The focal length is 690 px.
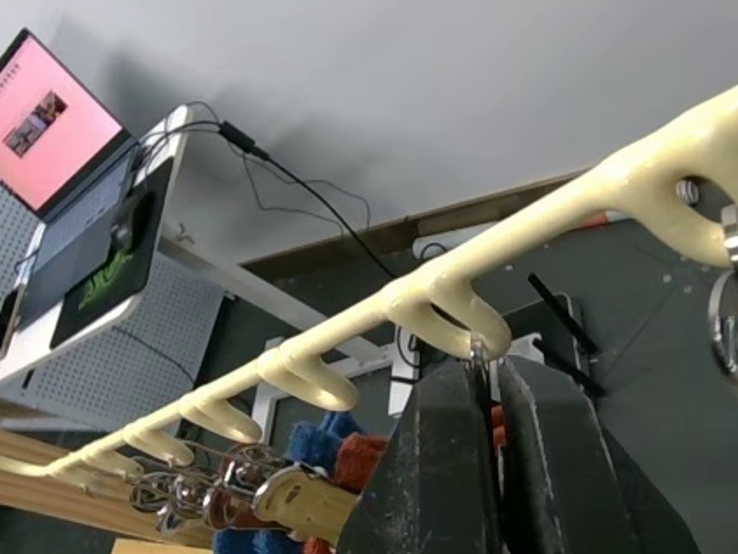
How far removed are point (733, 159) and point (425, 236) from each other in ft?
4.744

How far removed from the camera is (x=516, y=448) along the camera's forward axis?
0.251 feet

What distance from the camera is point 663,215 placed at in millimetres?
79

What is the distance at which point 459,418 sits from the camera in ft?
0.249

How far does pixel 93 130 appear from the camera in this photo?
123.2cm

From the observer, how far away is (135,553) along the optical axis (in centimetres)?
59.9

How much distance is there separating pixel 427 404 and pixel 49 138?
1.359 meters

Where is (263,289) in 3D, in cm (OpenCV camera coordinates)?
(-18.5, 2.3, 123.1)

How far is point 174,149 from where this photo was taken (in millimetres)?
1082

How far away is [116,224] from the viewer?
1053 mm

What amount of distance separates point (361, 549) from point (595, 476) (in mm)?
24

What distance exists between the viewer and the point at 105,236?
1121mm

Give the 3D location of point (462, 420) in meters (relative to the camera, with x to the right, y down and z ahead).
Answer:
(0.011, 0.016, 0.076)

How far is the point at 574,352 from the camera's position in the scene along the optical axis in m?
1.056

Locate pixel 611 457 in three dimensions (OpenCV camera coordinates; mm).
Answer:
(26, 19, 69)
